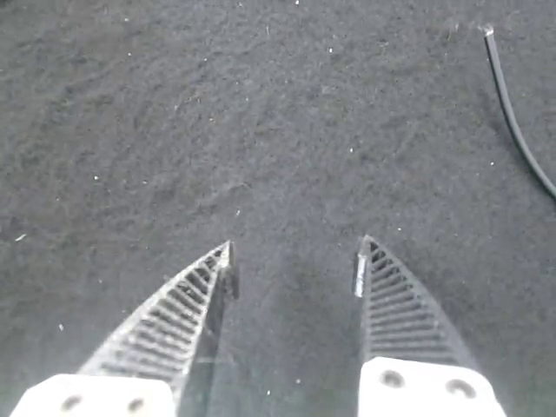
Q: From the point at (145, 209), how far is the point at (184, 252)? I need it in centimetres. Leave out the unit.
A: 2
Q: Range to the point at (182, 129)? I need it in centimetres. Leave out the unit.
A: 16
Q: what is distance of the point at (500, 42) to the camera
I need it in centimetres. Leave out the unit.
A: 17
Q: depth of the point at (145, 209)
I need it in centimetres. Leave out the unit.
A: 16
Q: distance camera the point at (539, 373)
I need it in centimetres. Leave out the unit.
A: 14
